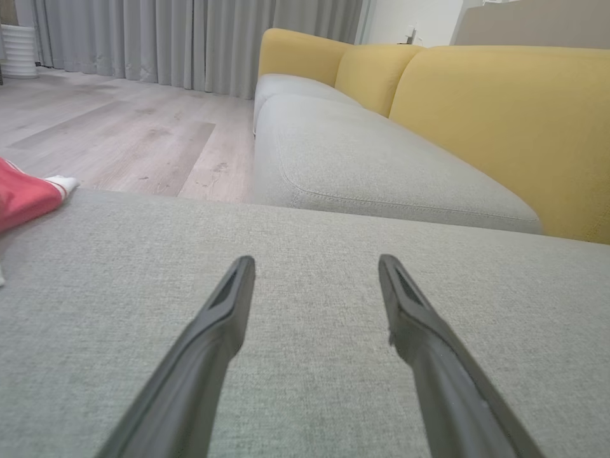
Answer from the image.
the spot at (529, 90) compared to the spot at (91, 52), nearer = the spot at (529, 90)
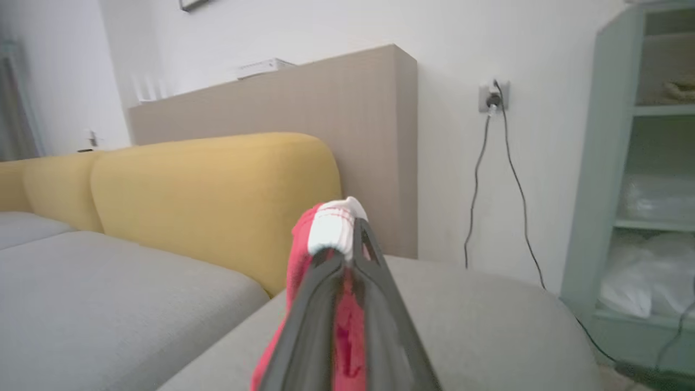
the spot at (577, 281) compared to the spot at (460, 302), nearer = the spot at (460, 302)
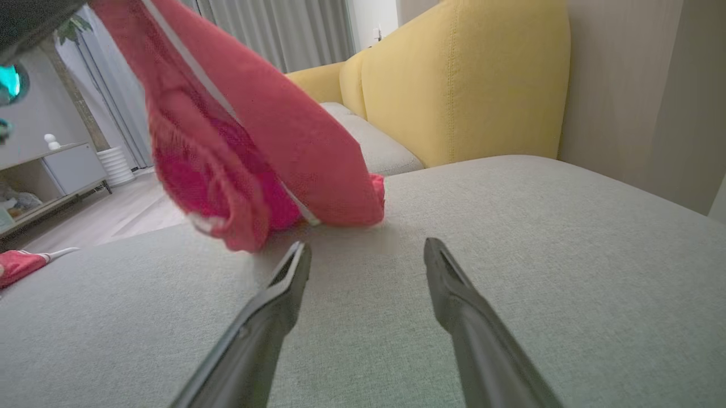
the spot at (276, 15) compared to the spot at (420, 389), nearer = the spot at (420, 389)
